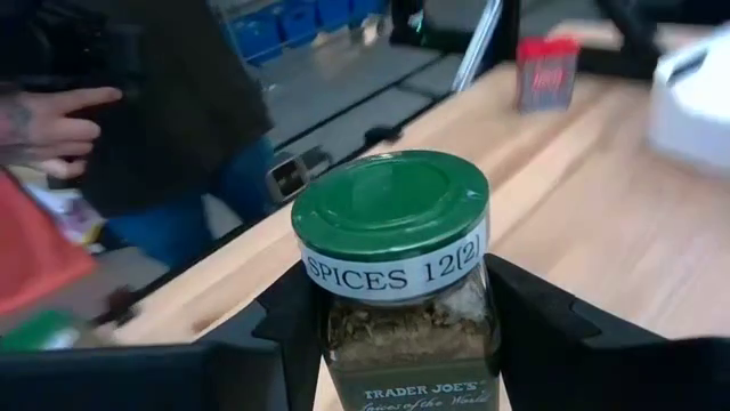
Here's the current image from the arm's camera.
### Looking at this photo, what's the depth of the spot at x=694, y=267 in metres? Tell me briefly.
Estimated at 0.283 metres.

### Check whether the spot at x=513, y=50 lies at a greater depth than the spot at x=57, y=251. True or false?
false

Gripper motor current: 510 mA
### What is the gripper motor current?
510 mA

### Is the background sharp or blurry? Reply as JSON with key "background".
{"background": "blurry"}

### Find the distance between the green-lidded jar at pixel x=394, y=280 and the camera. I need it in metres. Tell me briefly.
It's roughly 0.074 metres from the lens.

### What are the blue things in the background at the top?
They are blue storage bins.

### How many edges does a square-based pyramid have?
A square-based pyramid has eight edges.

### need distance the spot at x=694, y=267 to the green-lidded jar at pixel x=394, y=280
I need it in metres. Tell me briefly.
About 0.326 metres apart.

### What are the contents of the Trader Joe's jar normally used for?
Seasoning food

